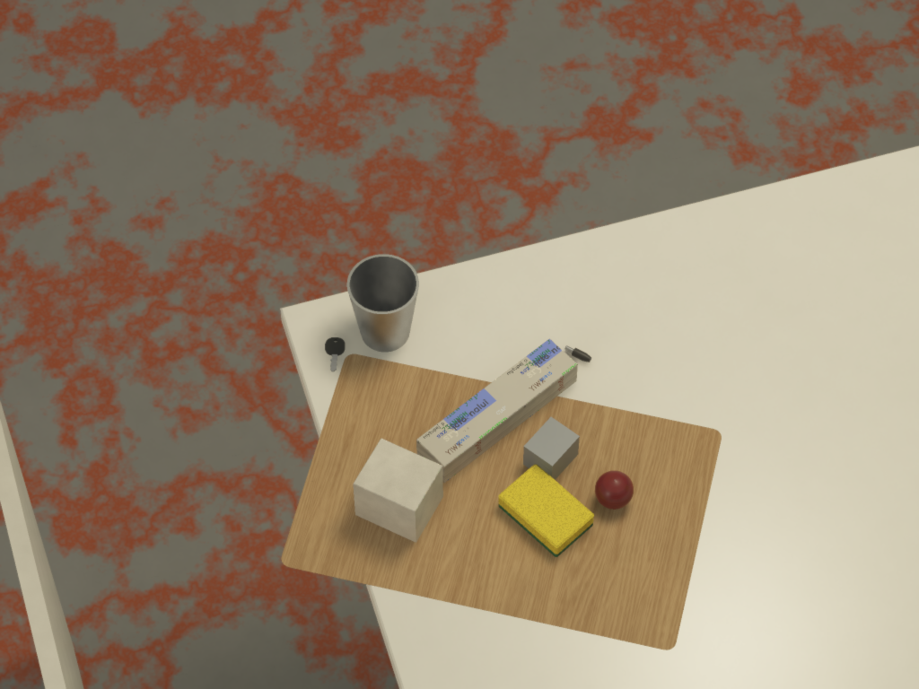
What's the depth of the sponge located at (x=546, y=510) in this frame?
A) 1.5 m
B) 5.1 m
C) 2.8 m
D) 0.8 m
C) 2.8 m
What's the depth of pixel (x=406, y=489) in this frame?
A) 2.7 m
B) 4.2 m
A) 2.7 m
What's the depth of the box located at (x=398, y=490) in this frame?
A) 2.7 m
B) 4.5 m
C) 1.7 m
D) 1.0 m
A) 2.7 m
What's the depth of pixel (x=548, y=439) in this frame?
A) 5.8 m
B) 2.8 m
C) 11.8 m
B) 2.8 m
What's the depth of the key located at (x=335, y=350) in this frame?
A) 27.5 m
B) 2.9 m
C) 13.0 m
D) 6.2 m
B) 2.9 m
What's the depth of pixel (x=414, y=255) in this frame?
A) 3.9 m
B) 2.4 m
A) 3.9 m
What's the distance from my viewpoint to pixel (x=382, y=298)?
A) 8.8 m
B) 5.1 m
C) 2.9 m
C) 2.9 m
Say the depth of pixel (x=511, y=414).
A) 1.4 m
B) 2.8 m
B) 2.8 m
